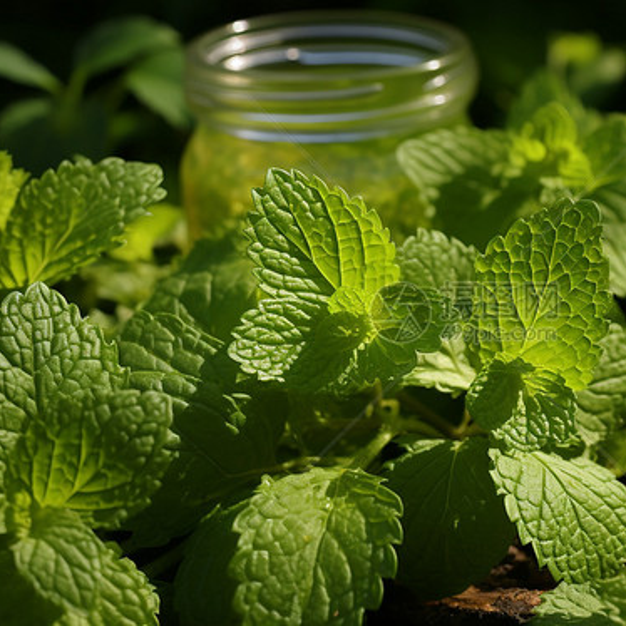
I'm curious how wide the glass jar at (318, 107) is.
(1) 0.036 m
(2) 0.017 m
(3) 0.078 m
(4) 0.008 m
3
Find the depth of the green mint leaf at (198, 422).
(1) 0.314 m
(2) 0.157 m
1
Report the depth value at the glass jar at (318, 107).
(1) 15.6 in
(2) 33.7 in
1
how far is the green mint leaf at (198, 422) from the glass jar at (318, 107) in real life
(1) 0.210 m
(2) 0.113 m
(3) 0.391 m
2
